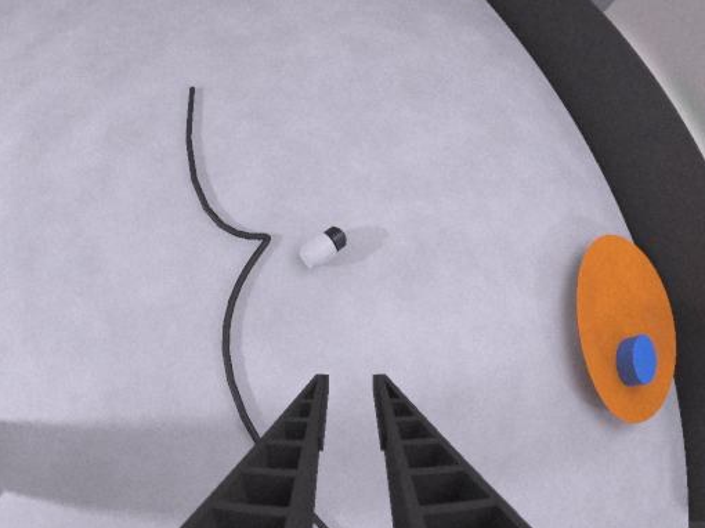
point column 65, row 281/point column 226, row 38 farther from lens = point column 226, row 38
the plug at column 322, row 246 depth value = 25.9 centimetres
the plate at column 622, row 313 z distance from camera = 34.9 centimetres
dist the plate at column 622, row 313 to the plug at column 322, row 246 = 35.6 centimetres
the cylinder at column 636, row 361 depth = 29.7 centimetres
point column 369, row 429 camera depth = 24.5 centimetres
